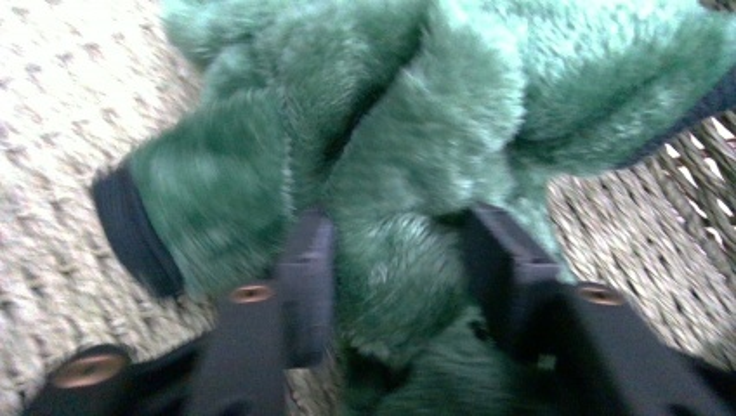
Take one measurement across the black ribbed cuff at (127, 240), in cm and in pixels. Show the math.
Real size ≈ 1.1 cm
Edge pixels: (114, 247), (151, 229)
Apparent size = sqrt((151 - 114)^2 + (247 - 229)^2) = 41 px
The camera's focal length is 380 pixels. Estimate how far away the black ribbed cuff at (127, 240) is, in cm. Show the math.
Depth = focal length * real size / apparent size = 380 * 1.1 / 41 = 10.2 cm
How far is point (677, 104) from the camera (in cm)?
8.5
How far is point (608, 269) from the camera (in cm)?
14.7
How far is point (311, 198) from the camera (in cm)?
9.9
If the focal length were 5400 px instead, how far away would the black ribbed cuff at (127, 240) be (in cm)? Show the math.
Depth = focal length * real size / apparent size = 5400 * 1.1 / 41 = 144.9 cm
